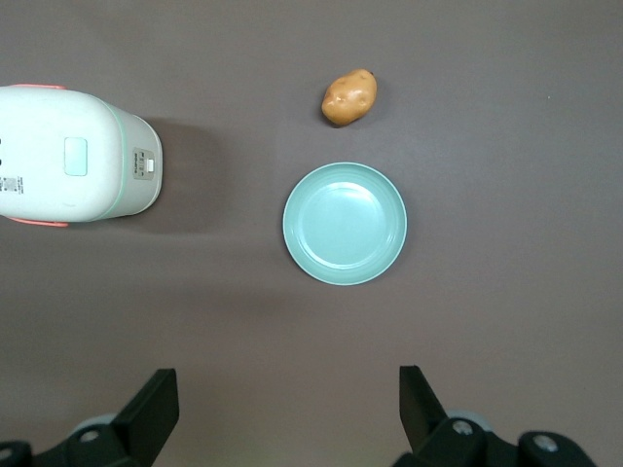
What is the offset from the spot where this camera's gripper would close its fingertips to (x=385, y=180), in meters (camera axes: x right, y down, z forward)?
(0.120, -0.138, 0.436)

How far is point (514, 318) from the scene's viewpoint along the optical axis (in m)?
0.636

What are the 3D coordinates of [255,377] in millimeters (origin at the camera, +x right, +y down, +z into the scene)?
(-106, 250, 654)

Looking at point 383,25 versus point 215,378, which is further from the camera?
point 215,378

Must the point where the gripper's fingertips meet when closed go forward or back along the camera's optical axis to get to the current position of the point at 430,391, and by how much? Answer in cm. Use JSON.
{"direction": "back", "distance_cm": 3.9}

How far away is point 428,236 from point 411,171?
0.367 ft

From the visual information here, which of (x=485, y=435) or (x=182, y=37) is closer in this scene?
(x=485, y=435)

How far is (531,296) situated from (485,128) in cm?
29.2

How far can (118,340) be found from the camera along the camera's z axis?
651mm

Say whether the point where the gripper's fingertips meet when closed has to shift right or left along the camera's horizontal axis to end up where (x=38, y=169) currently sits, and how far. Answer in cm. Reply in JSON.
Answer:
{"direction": "left", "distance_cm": 32.0}

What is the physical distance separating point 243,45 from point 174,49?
112 millimetres

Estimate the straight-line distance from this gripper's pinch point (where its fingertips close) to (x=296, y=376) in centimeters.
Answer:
53.5

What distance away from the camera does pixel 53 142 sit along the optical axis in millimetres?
437

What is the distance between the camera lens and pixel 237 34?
1.947 ft

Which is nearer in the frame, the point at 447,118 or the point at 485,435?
the point at 485,435

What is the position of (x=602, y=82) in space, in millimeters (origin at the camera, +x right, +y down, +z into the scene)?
(456, -243, 591)

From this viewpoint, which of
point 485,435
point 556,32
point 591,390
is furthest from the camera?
point 591,390

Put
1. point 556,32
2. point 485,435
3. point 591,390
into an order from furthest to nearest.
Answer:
point 591,390
point 556,32
point 485,435

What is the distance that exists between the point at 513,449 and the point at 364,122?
564 mm

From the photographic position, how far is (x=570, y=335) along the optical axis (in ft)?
2.090

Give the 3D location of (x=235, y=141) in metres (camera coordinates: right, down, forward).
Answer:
(-0.132, -0.152, 0.612)

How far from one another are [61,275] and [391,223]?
1.866 feet

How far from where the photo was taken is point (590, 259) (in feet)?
2.042

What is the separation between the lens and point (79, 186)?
44.6cm

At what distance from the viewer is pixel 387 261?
0.609 metres

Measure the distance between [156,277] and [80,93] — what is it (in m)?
0.309

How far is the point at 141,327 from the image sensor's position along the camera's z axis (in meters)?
0.648
